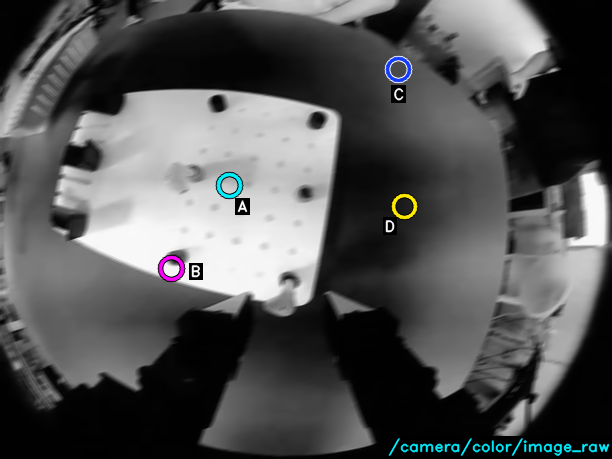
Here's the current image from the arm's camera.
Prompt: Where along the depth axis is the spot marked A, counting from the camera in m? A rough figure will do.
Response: About 0.14 m.

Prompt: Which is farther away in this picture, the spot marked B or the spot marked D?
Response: The spot marked D.

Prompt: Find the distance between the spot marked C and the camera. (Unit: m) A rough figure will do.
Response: About 0.18 m.

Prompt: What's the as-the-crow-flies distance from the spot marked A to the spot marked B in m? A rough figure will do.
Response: About 0.08 m.

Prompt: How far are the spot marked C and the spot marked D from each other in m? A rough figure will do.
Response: About 0.19 m.

